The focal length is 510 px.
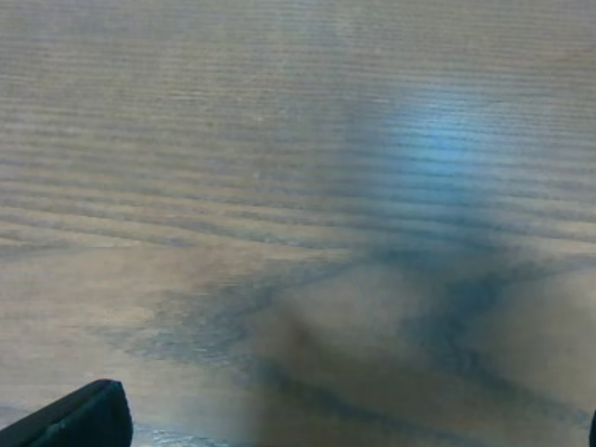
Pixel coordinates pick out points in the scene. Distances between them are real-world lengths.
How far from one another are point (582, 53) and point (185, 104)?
0.662 ft

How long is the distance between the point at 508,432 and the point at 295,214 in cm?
12.0

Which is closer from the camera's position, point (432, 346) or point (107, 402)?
point (107, 402)

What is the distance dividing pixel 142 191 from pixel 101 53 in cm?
8.6

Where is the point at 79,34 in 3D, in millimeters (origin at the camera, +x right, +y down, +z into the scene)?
(-111, -97, 274)

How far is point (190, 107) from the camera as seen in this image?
248 mm

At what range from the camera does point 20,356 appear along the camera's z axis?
204 millimetres

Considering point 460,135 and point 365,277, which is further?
point 460,135

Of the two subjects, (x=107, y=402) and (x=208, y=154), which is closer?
(x=107, y=402)

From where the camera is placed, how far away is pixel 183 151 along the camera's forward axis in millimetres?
238

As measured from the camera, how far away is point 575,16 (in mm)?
255

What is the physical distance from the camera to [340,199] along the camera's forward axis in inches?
8.69

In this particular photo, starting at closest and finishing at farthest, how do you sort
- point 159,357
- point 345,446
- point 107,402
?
point 107,402 < point 345,446 < point 159,357

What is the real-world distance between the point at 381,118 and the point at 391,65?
0.033 meters

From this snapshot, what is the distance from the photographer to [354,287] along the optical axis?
0.204 m

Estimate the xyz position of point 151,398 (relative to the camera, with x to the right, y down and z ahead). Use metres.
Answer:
(-0.054, 0.065, 0.193)

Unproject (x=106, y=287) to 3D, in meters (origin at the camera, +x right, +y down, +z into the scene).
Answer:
(-0.077, 0.026, 0.213)

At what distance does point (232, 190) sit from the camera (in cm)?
22.7

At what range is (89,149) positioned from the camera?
0.796 ft

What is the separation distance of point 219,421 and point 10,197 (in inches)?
5.37

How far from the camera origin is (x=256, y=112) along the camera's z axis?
24.4 centimetres

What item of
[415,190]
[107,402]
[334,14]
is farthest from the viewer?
[334,14]

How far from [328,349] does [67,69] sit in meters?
0.191
